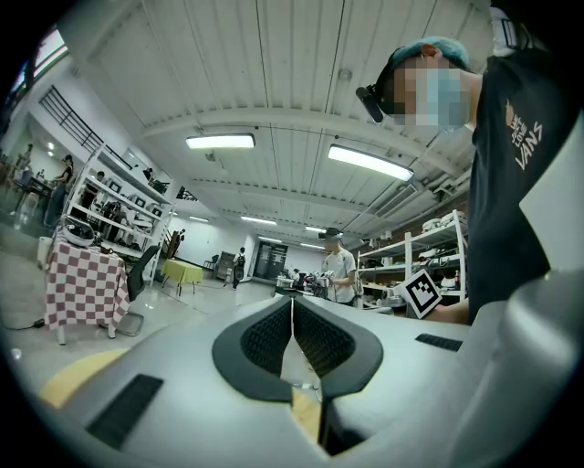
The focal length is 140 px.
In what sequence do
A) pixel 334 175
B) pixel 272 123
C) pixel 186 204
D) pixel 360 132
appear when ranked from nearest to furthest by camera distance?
pixel 360 132 → pixel 272 123 → pixel 334 175 → pixel 186 204

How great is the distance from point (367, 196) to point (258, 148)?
2.565 m

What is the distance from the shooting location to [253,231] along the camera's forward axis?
5068 millimetres

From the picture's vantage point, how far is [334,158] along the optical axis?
1730 millimetres

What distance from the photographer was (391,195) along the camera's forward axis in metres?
2.688

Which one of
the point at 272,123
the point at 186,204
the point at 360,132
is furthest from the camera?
the point at 186,204

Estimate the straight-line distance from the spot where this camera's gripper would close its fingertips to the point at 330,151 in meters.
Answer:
1.941

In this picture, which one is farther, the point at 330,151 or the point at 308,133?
the point at 308,133

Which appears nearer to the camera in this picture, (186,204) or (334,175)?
(334,175)

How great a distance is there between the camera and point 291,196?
3415 millimetres

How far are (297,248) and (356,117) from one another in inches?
172.59

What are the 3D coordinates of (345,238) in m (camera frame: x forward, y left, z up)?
(5.137, -2.007, -0.249)

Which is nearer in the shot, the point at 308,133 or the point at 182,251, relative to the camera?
the point at 308,133

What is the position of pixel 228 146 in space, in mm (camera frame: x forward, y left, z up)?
(1737, 955, 1253)

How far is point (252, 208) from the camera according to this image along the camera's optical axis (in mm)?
4765

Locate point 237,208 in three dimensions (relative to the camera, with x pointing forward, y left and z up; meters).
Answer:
(5.003, 2.121, 0.870)

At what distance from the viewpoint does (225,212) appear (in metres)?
4.964

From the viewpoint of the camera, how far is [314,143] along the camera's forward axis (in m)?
1.986

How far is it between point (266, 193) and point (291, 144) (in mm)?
1550

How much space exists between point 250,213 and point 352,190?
3581mm

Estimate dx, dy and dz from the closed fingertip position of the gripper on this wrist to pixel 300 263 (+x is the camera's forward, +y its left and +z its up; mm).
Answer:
(4973, -263, -1148)

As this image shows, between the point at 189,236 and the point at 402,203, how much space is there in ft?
23.120

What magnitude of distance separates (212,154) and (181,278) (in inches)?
99.87

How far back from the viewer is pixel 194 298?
2.557 metres

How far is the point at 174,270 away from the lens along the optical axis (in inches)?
95.49

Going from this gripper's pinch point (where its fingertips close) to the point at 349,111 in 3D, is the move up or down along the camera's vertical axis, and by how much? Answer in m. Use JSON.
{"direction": "up", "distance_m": 1.594}

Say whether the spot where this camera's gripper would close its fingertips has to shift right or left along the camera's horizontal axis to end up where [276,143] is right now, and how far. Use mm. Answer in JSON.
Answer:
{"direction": "left", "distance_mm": 287}
